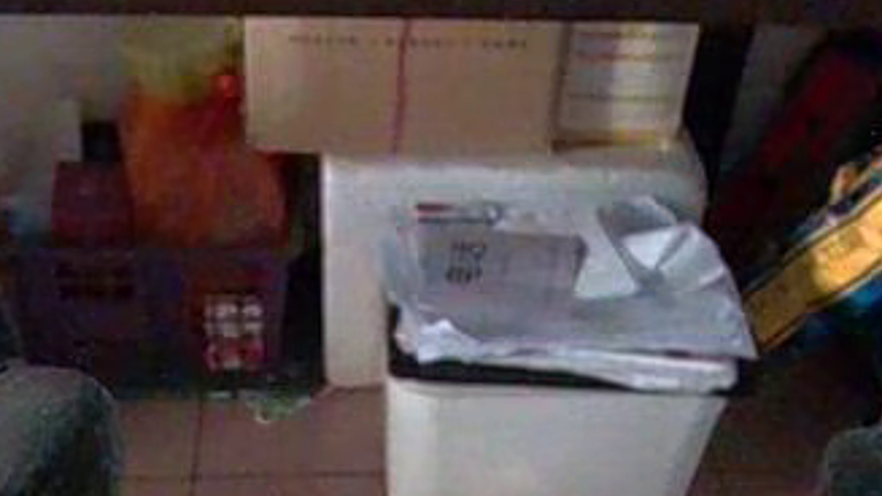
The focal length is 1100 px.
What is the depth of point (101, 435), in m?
0.094
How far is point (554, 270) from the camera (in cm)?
95.5
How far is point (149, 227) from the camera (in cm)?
110.1
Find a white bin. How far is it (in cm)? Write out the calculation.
Position in the image: (478, 456)
Opposite edges: (385, 452), (695, 469)
Size in the image = √((695 - 385)² + (469 - 452)²) = 310 px
Actual size ≈ 28.4 cm
Depth = focal length · actual size / size in the image = 1100 · 28.4 / 310 = 100.8 cm
